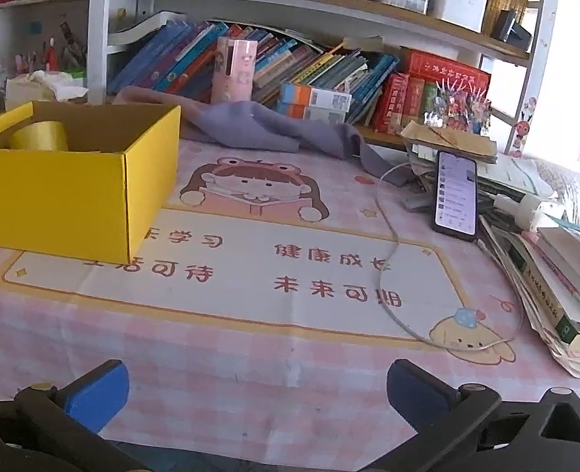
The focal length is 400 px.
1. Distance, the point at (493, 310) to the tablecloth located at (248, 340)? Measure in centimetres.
Around 28.7 cm, point to point.
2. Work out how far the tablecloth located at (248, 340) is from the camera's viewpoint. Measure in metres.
0.318 m.
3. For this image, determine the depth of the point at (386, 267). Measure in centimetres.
That's 45.3 cm.
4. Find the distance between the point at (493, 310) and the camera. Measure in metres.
Somewhere near 0.415 m.
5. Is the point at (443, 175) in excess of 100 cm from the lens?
No
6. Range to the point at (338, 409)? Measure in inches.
Roughly 12.9 in from the viewpoint.
